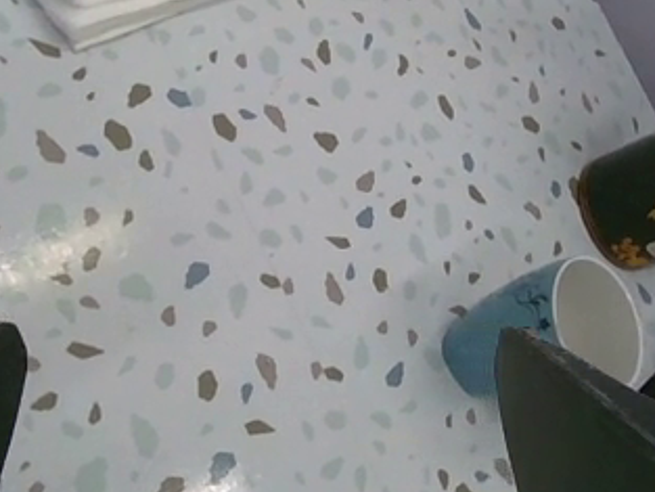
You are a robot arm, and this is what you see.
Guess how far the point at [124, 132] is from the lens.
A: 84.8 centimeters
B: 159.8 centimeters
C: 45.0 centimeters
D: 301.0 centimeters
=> C
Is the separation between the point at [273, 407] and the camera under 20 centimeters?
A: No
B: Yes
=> A
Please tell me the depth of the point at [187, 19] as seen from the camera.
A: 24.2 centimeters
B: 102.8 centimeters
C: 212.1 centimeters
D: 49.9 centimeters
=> D
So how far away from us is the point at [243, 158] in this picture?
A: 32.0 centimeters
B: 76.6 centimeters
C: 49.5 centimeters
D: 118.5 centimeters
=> C
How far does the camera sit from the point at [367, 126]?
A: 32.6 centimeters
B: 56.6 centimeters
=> B
